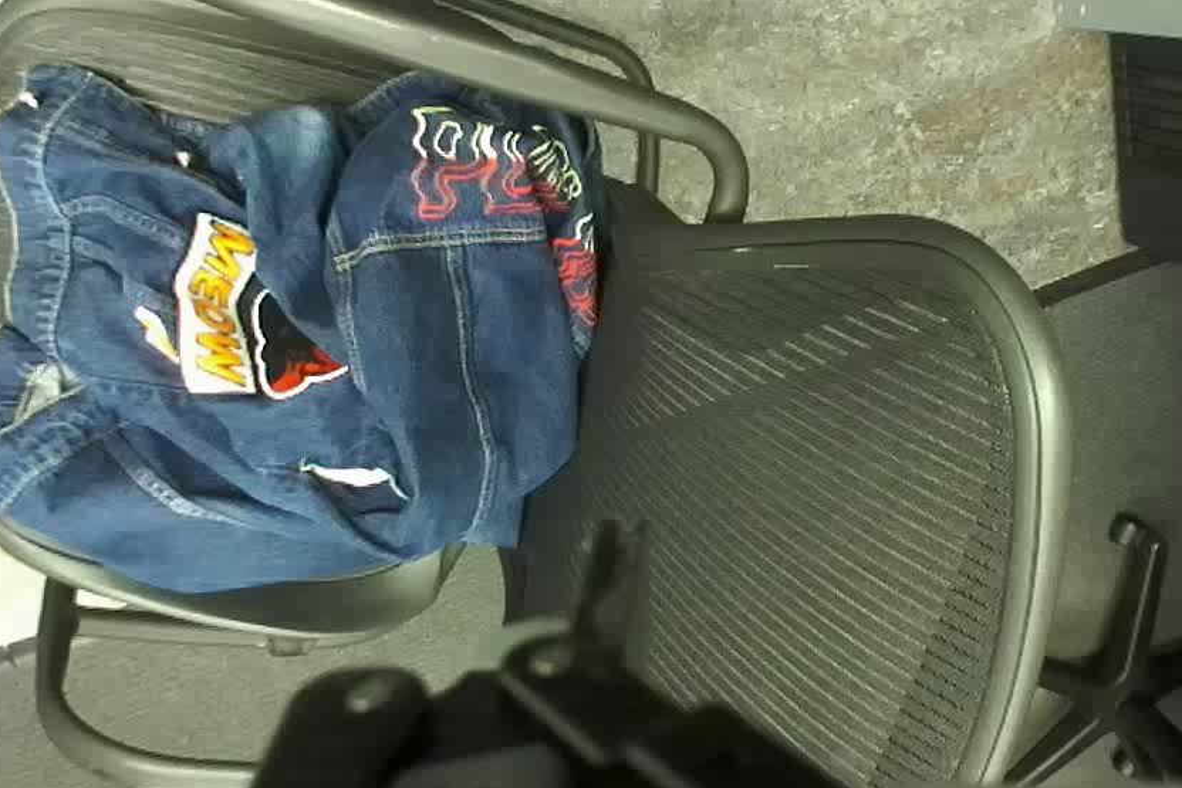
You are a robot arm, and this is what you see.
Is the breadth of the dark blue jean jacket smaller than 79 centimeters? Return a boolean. True
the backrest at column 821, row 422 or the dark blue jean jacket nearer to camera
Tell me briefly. The backrest, it seems.
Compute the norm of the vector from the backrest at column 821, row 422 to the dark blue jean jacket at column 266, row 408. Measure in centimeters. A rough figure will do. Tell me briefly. Close to 40 centimeters.
